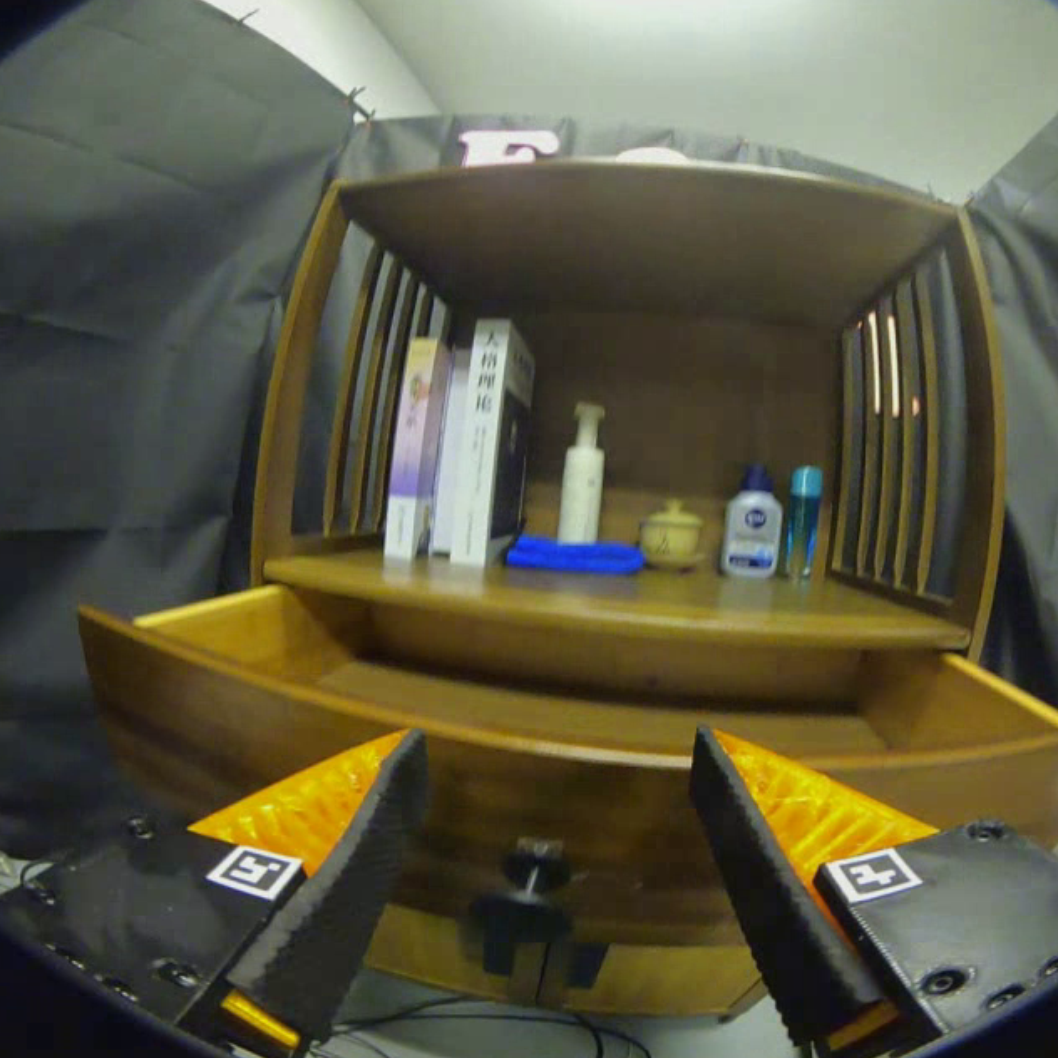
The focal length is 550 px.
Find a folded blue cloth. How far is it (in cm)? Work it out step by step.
Position in the image: (575, 556)
Edges: (507, 551), (645, 562)
Size in pixels = sqrt((645 - 507)^2 + (562 - 551)^2) = 138 px
True size: about 13.4 cm
Depth = focal length * true size / size in pixels = 550 * 13.4 / 138 = 53.4 cm
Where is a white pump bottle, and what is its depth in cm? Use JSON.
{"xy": [583, 476], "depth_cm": 58.4}
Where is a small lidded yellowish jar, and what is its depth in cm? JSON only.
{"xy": [672, 534], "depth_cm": 58.3}
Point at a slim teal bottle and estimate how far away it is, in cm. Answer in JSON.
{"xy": [806, 518], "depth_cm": 56.9}
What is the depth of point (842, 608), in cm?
39.3
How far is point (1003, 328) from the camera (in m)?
0.934
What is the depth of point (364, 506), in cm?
52.9
